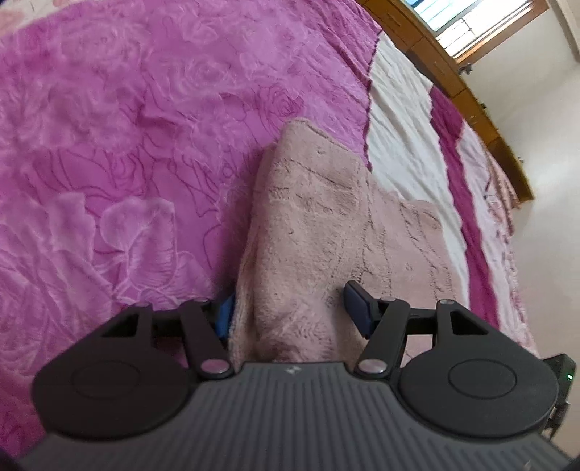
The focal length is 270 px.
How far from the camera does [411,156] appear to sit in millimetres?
462

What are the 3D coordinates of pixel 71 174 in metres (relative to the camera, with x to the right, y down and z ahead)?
(-0.123, -0.027, 0.110)

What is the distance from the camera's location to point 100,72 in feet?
0.474

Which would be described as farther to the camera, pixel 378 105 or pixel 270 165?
pixel 378 105

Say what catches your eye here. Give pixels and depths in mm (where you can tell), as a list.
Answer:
- folded dusty-pink knit garment (326, 217): 168 mm
- purple rose-patterned band (127, 145)

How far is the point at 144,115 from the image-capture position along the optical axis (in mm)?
158

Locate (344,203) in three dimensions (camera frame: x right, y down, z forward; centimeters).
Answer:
(3.5, -1.3, 18.5)

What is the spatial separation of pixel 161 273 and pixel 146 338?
6.1 cm

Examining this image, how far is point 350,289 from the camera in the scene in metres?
0.133

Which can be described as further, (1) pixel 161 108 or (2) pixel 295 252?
(1) pixel 161 108

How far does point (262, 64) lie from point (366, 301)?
283 mm

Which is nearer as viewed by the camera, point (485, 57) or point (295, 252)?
point (295, 252)

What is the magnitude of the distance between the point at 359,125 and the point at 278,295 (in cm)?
33.7

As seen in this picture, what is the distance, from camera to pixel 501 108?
7.113 feet

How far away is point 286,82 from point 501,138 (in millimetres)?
2475

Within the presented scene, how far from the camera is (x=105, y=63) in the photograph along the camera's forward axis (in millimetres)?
150

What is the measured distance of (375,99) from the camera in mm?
493

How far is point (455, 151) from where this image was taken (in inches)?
30.90
